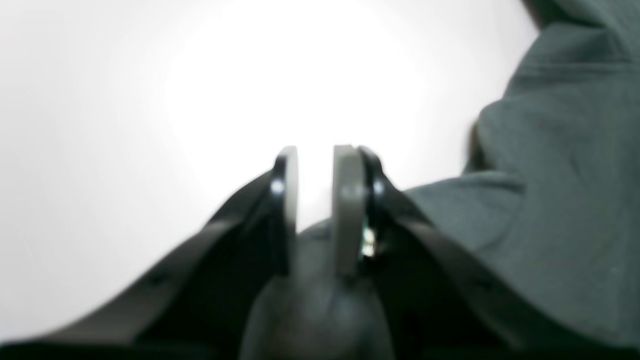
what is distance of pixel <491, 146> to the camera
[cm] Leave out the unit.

14.2

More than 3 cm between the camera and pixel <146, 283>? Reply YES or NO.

YES

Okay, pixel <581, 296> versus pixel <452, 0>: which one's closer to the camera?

pixel <581, 296>

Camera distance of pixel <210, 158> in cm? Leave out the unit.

16.3

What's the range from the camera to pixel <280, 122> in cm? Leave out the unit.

16.5

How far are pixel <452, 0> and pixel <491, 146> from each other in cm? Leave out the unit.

8.6

